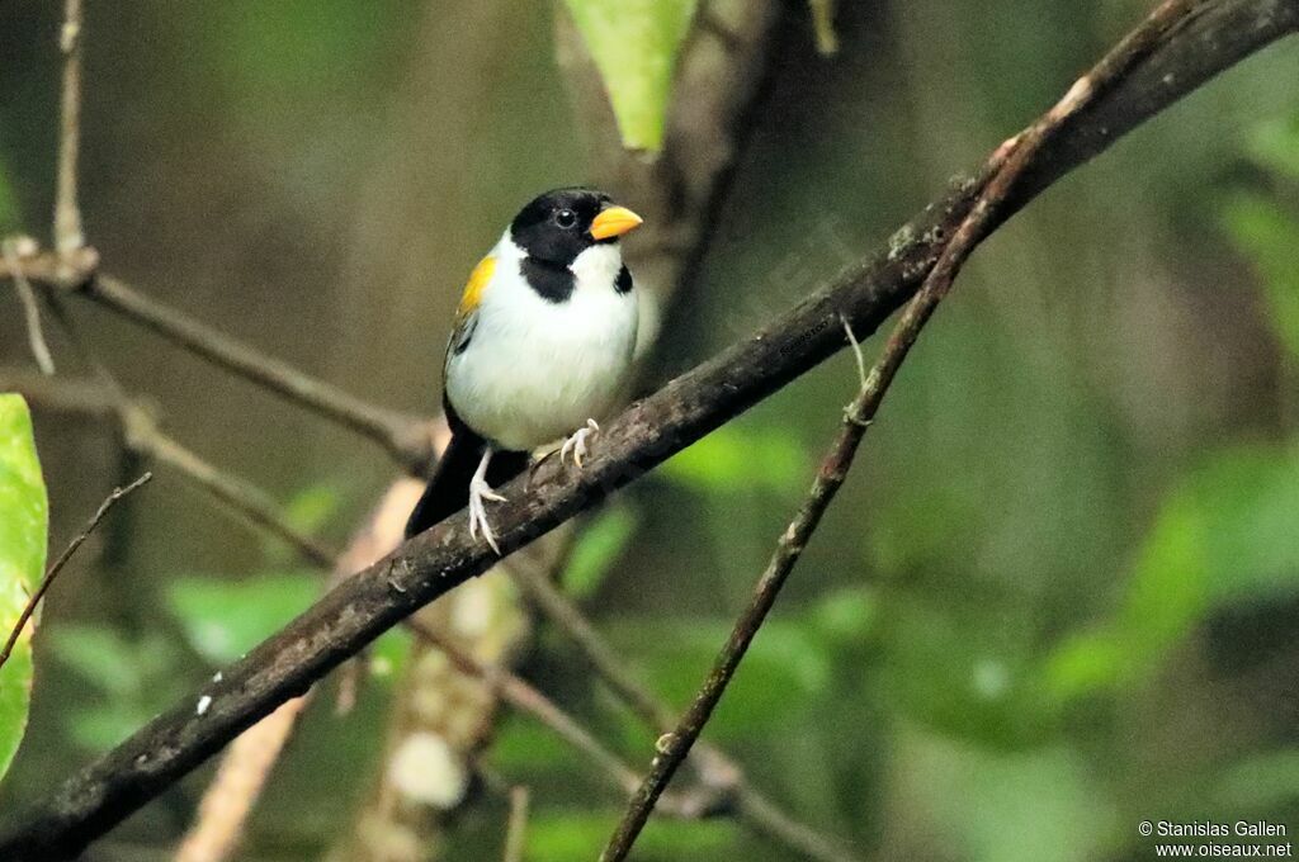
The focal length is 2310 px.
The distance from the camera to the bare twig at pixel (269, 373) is 764mm.
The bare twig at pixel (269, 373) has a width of 10mm.
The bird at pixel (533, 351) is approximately 56mm in width.
